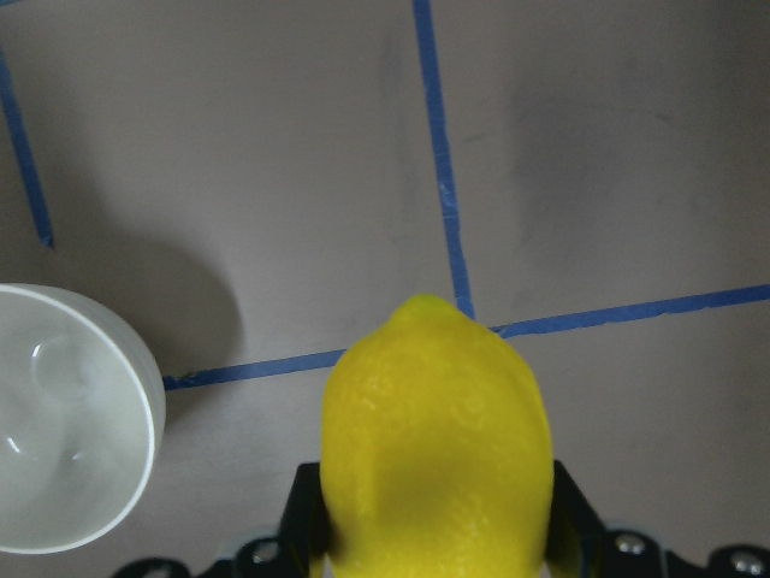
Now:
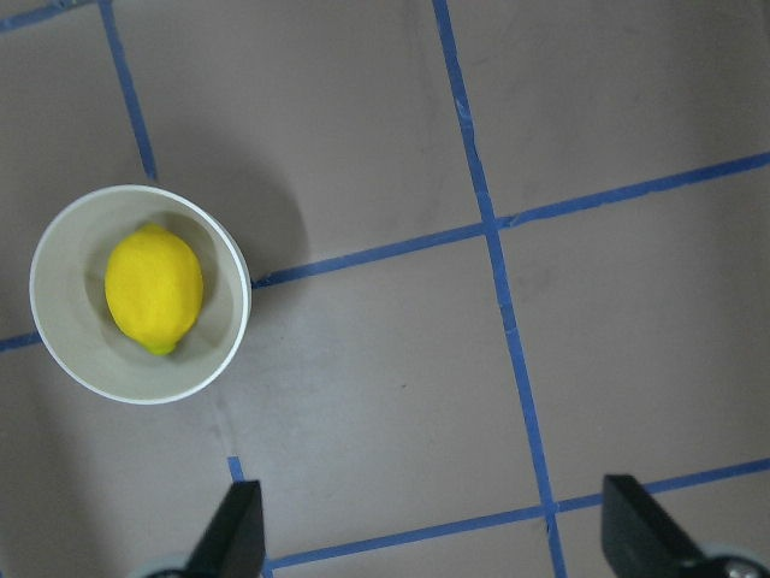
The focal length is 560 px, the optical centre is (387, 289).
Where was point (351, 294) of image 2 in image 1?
[295, 404]
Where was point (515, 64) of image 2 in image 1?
[517, 145]
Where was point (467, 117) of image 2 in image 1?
[452, 205]
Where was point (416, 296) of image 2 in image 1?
hidden
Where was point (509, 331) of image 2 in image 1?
hidden
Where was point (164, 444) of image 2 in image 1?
[59, 558]
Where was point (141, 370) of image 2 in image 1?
[23, 491]
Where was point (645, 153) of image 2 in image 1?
[663, 266]
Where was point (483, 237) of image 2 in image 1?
hidden
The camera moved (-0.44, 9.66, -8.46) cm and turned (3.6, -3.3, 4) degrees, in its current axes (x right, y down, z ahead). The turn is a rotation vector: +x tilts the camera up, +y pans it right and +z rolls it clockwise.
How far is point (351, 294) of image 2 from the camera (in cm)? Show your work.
In image 1: (295, 404)
Lens distortion: small
With the camera's turn undone = (295, 404) rotated by (-3.6, 3.3, -4) degrees = (336, 445)
Disparity in y = 445 - 294 = 151 px
Pixels from centre = 445 - 289 = 156 px
Depth = (focal length · move down - pixels from centre · move ahead) / disparity = (560 · 9.66 - 156 · (-8.46)) / 151 = (5409.6 - (-1319.76)) / 151 = 6729.36 / 151 = 44.6 cm
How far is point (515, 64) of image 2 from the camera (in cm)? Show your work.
In image 1: (517, 145)
Lens distortion: small
With the camera's turn undone = (517, 145) rotated by (-3.6, 3.3, -4) degrees = (540, 170)
Disparity in y = 170 - 64 = 106 px
Pixels from centre = 170 - 289 = -119 px
Depth = (focal length · move down - pixels from centre · move ahead) / disparity = (560 · 9.66 - (-119) · (-8.46)) / 106 = (5409.6 - 1006.74) / 106 = 4402.86 / 106 = 41.5 cm
